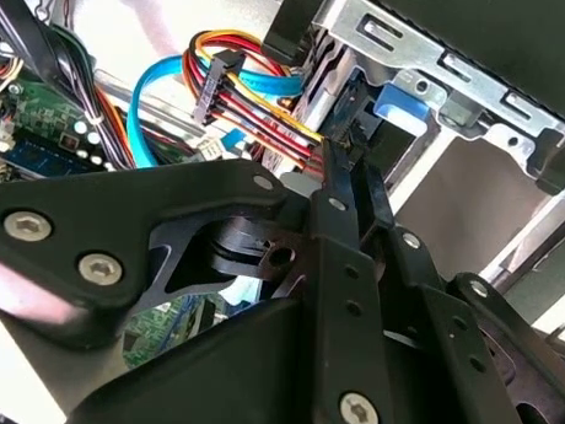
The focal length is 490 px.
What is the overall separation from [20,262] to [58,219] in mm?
11

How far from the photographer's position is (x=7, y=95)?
0.986ft

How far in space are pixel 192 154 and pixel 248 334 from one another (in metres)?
0.259

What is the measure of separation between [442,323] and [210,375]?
0.148 ft

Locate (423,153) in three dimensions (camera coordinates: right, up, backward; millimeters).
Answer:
(47, 20, -160)

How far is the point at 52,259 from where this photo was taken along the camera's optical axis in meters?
0.070

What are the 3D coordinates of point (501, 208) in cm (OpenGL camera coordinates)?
(9.0, 0.2, -19.5)

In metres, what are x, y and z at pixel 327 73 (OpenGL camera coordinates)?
(0.017, 0.052, -0.182)

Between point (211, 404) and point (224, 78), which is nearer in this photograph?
point (211, 404)

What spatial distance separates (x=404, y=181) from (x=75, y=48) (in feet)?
0.559

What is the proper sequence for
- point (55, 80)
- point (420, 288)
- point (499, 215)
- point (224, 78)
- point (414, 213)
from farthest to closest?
point (414, 213) > point (55, 80) > point (499, 215) > point (224, 78) > point (420, 288)

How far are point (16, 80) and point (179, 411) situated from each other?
11.58 inches

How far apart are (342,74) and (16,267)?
124 millimetres

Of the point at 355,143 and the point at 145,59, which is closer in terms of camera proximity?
the point at 355,143

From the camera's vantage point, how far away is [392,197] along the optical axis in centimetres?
16.8

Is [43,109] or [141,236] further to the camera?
[43,109]

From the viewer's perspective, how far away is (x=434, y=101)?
0.472 ft

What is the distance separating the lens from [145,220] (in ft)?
0.279

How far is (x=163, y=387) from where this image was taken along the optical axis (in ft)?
0.212

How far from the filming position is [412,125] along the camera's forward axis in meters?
0.145

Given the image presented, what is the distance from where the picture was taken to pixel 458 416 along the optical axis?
0.240ft

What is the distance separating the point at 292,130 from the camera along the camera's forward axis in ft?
0.512

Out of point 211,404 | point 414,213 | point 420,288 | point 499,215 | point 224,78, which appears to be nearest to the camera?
point 211,404
